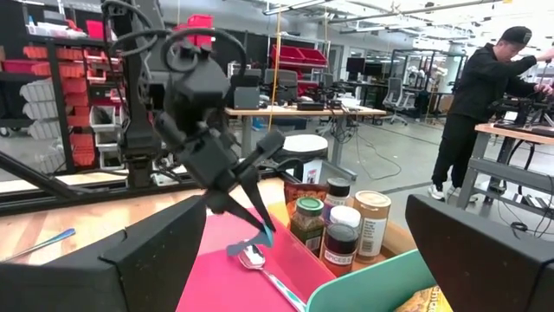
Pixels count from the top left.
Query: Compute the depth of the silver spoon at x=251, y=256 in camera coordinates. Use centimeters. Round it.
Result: 46 centimeters.
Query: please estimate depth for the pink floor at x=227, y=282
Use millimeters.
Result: 418 millimeters.
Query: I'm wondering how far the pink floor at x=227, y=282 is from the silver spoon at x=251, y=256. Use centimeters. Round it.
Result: 6 centimeters.
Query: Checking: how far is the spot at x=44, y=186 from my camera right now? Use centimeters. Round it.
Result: 55 centimeters.
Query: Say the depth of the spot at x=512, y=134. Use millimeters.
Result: 1916 millimeters.
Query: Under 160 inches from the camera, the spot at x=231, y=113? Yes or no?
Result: Yes.
